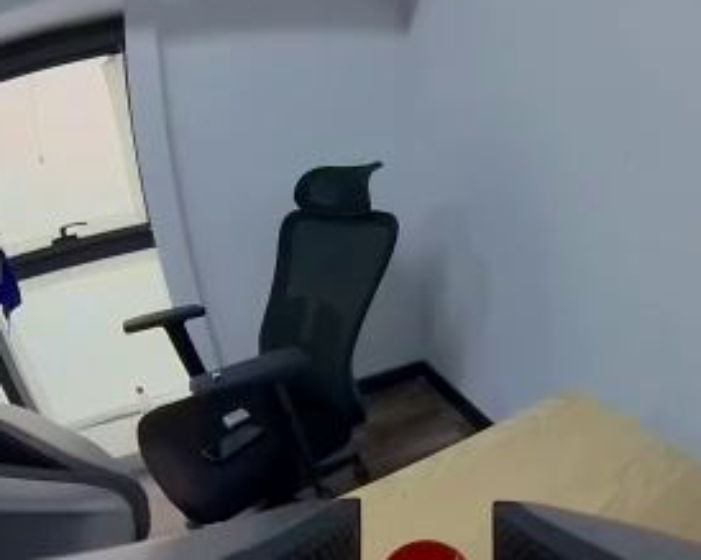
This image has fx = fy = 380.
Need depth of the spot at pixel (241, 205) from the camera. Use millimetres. approximately 1431 millimetres
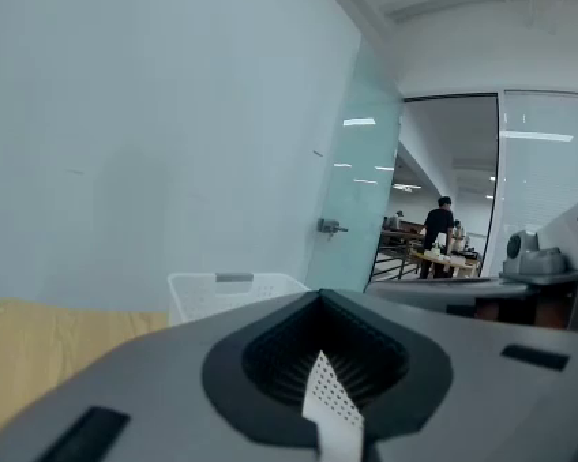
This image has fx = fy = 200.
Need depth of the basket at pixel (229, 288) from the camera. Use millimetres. approximately 424 millimetres
